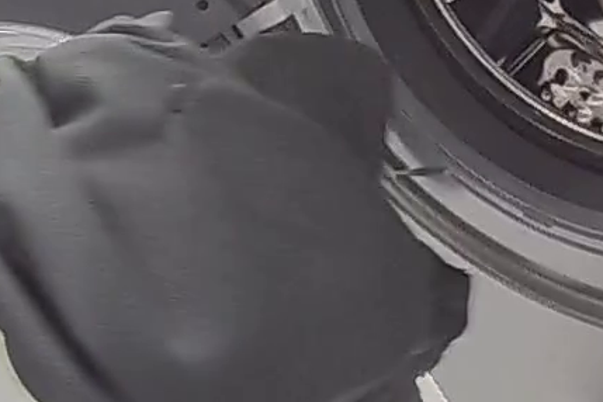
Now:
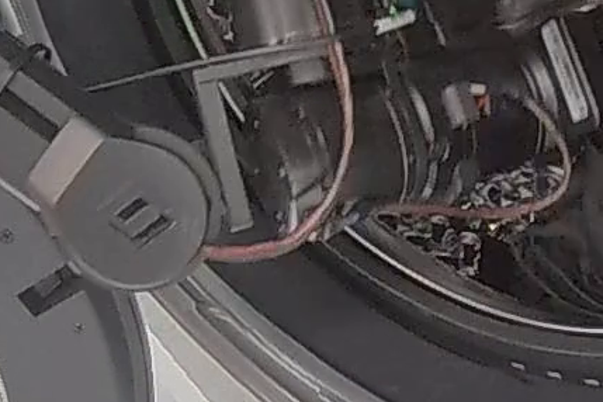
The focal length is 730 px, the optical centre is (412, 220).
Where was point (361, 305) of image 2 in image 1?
[554, 160]
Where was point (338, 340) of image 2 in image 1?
[537, 172]
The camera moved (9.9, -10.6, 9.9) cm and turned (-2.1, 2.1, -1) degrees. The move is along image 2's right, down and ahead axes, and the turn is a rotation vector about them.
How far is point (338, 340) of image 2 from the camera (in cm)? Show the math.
Same point in image 1: (537, 172)
Lens distortion: small
Without the rotation = (537, 172) rotated by (2.1, -2.1, 1) degrees = (511, 147)
Parallax in y = 147 - 340 = -193 px
Pixels from centre = 147 - 220 = -73 px
Depth = (focal length × move down - pixels from centre × move ahead) / parallax = (730 × (-10.6) - (-73) × 9.9) / (-193) = (-7738 - (-722.7)) / (-193) = -7015.3 / (-193) = 36.3 cm
